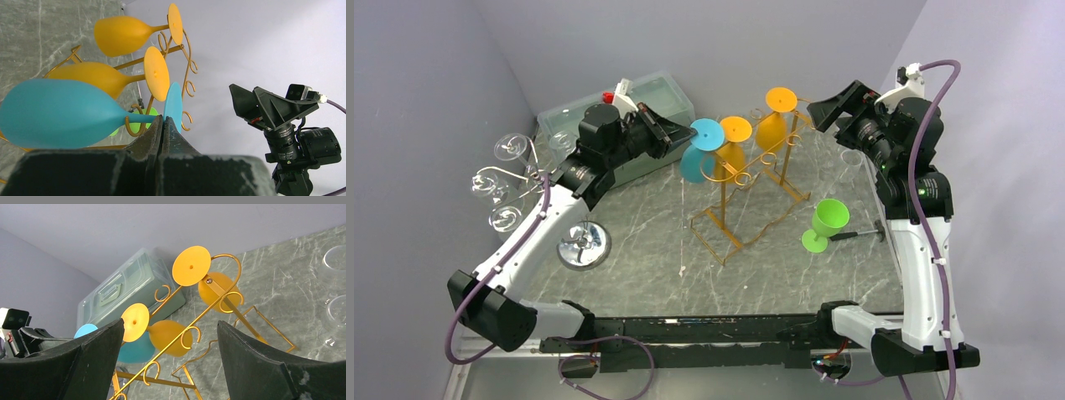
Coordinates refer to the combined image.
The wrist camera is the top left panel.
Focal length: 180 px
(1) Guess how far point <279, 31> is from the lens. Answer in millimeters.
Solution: 629 mm.
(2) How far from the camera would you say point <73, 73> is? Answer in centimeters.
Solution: 27.2 cm.
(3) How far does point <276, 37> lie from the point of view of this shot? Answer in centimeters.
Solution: 63.5 cm.
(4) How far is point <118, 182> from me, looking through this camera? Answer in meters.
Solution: 0.034 m.
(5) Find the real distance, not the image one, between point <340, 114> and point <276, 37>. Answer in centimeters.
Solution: 36.6 cm.
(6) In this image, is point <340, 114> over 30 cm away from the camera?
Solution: Yes.
